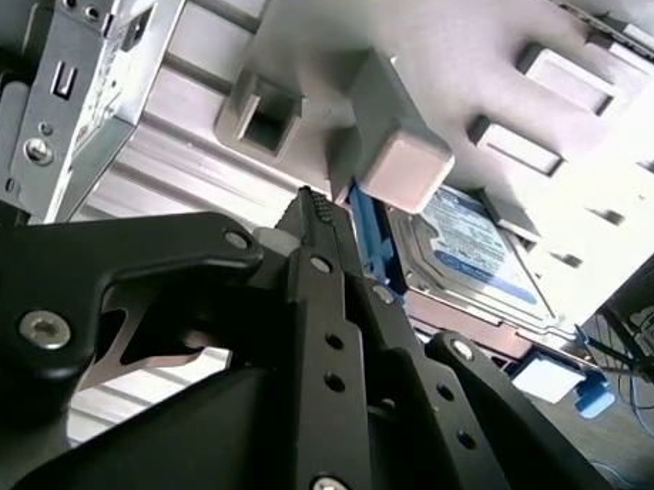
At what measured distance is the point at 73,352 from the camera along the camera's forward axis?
6.9 cm

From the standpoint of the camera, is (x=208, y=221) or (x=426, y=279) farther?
(x=426, y=279)

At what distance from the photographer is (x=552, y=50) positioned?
12.72 inches

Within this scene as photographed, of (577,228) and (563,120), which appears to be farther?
(577,228)

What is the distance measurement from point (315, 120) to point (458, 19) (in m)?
0.096

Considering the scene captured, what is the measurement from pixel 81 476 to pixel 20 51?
6.31 inches

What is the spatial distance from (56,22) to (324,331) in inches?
5.02

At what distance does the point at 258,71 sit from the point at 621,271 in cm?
29.2

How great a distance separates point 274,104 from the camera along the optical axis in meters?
0.324

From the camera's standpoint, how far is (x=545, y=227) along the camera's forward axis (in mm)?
399

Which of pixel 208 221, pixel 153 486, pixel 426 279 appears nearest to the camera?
pixel 153 486

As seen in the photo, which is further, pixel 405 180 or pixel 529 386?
pixel 529 386

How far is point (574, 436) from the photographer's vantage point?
5.441ft

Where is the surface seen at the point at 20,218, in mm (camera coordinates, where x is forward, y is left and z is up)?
(191, 108, 10)

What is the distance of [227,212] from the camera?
1.250 feet

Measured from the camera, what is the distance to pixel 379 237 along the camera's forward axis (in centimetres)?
26.7

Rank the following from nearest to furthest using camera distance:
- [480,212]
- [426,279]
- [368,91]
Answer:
[426,279]
[368,91]
[480,212]

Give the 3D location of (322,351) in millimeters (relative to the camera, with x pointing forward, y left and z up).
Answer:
(89, 1, -17)

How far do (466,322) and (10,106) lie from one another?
7.44 inches

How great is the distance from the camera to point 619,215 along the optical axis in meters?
0.398

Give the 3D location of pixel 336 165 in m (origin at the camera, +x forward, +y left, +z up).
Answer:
(0.353, -0.006, 0.049)

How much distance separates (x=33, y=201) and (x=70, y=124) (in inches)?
1.29

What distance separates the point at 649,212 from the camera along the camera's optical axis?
0.397 meters
